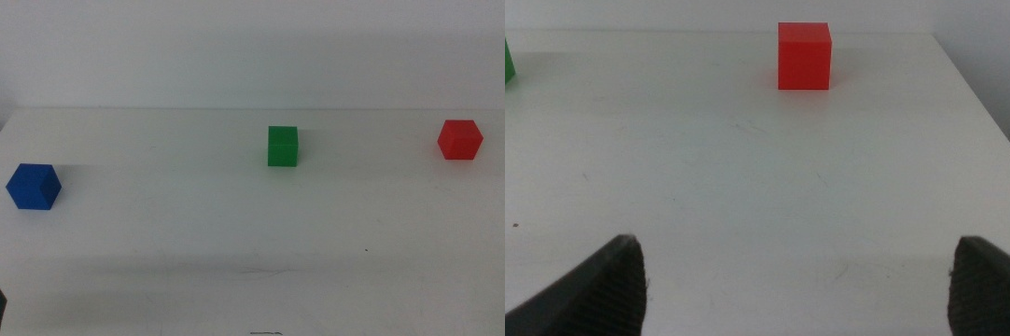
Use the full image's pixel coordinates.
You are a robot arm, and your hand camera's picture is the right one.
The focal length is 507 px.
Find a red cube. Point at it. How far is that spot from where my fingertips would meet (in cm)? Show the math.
Where the fingertips would meet: pixel (797, 273), depth ~ 11.9 cm
Red cube: pixel (805, 55), depth ~ 47.4 cm
Ahead = object depth - fingertip depth = 47.4 - 11.9 = 35.5 cm
Right of the fingertips ~ 3.0 cm
Down from the fingertips ~ -10.8 cm
Distance = sqrt(ahead**2 + right**2 + down**2) = sqrt(35.5**2 + 3.0**2 + (-10.8)**2) = 37.2 cm
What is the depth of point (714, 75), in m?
0.525
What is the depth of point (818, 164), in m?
0.392
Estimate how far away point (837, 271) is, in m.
0.300
